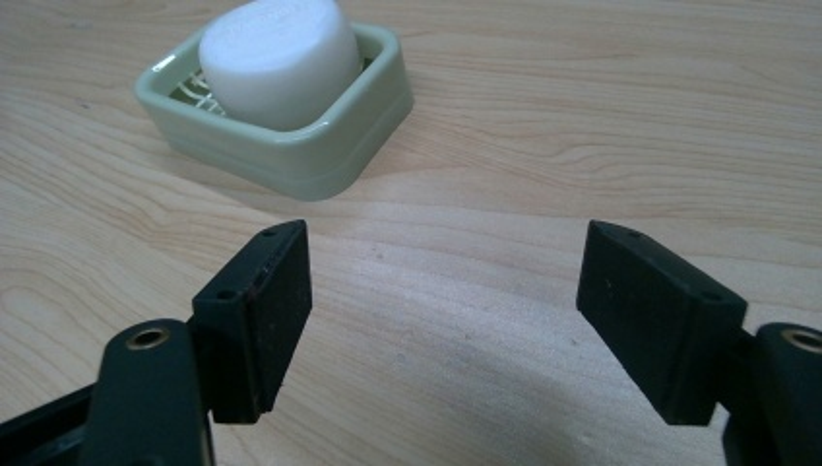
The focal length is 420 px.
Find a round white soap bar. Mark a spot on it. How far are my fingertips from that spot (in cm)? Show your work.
Where the fingertips would meet: pixel (443, 257), depth ≈ 11.2 cm
Round white soap bar: pixel (282, 63), depth ≈ 16.1 cm
Forward = object depth - fingertip depth = 16.1 - 11.2 = 4.9 cm
Right of the fingertips ≈ -5.8 cm
Down from the fingertips ≈ -7.1 cm
Straight-line distance = sqrt(forward^2 + right^2 + down^2) = sqrt(4.9^2 + (-5.8)^2 + (-7.1)^2) = 10.4 cm
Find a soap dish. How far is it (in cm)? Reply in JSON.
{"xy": [307, 162], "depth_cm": 16.8}
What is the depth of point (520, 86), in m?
0.208
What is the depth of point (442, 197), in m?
0.175
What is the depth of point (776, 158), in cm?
16.1
